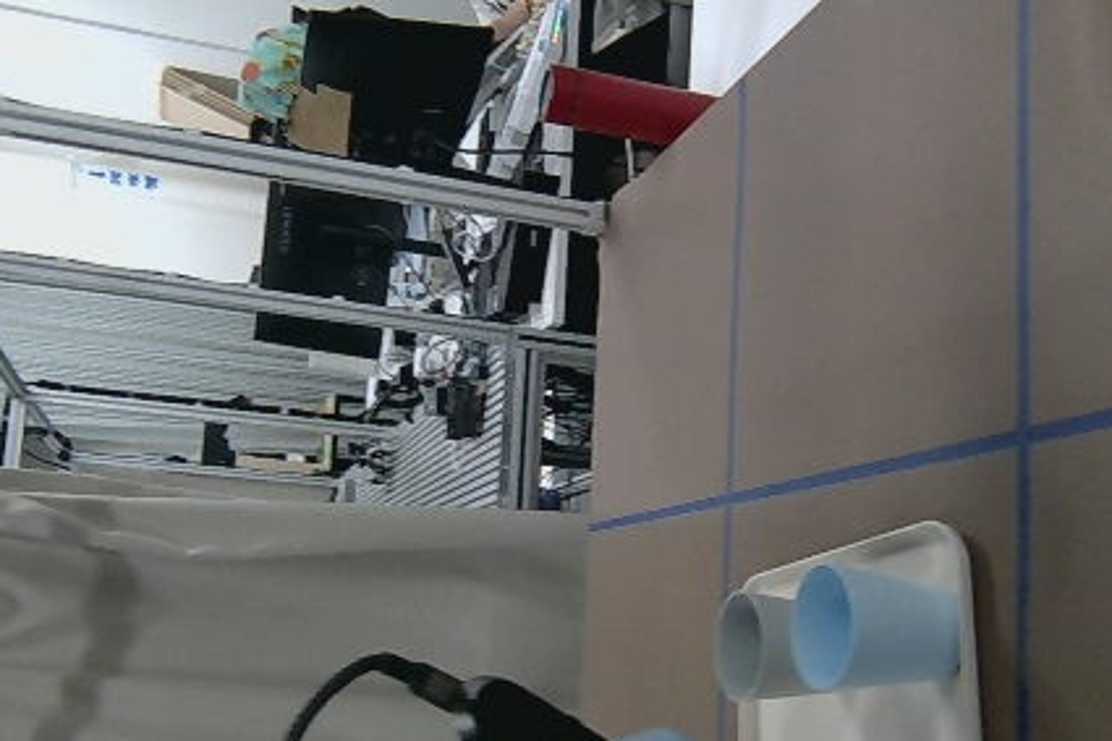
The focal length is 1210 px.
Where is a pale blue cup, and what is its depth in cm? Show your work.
Pixel: (864, 627)
Edge pixels: (791, 628), (958, 628)
Size in the image = 958 − 791 = 167 px
Actual size ≈ 10.0 cm
Depth = focal length × actual size ÷ size in the image = 1210 × 10.0 ÷ 167 = 72.5 cm
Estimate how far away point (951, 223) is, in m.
0.789
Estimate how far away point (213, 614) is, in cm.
184.5
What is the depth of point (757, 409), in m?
1.040
